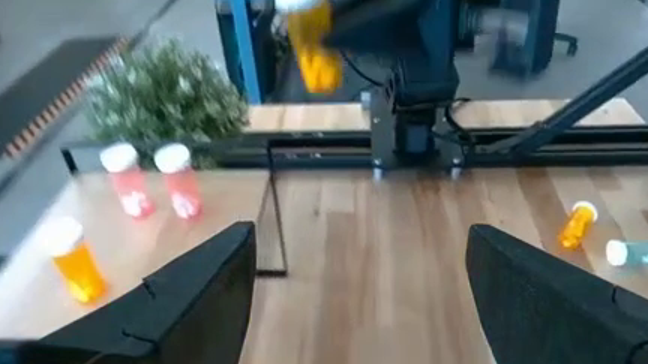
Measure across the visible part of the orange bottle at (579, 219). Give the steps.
Physical size ≈ 5.9 cm
Endpoints: (563, 245), (590, 204)
Size in pixels = √((590 − 563)² + (245 − 204)²) = 49 px
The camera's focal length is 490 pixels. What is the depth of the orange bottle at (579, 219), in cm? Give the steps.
Depth = focal length × physical size ÷ size in pixels = 490 × 5.9 ÷ 49 = 59.0 cm
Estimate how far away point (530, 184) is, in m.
0.65
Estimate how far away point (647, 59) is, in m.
0.57
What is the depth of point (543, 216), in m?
0.59
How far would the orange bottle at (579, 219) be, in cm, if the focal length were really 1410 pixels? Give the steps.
Depth = focal length × physical size ÷ size in pixels = 1410 × 5.9 ÷ 49 = 169.8 cm
